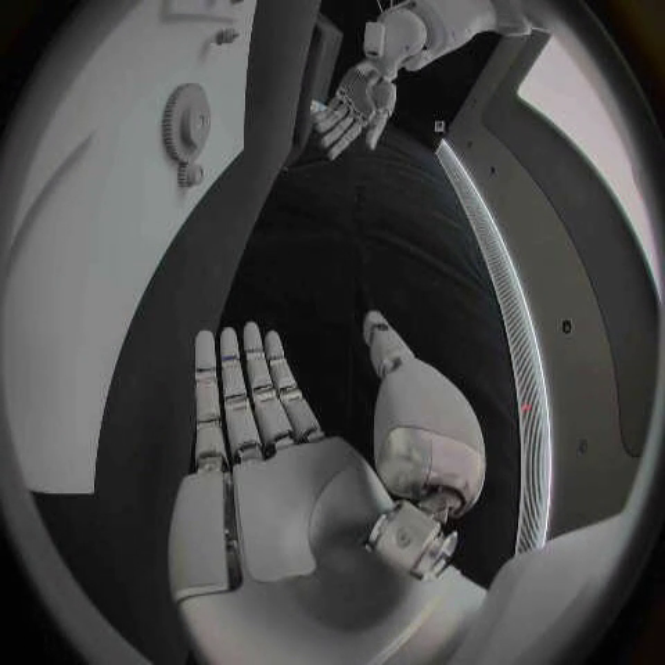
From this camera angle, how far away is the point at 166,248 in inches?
5.15

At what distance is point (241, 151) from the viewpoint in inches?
9.09

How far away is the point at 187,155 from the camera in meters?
0.10
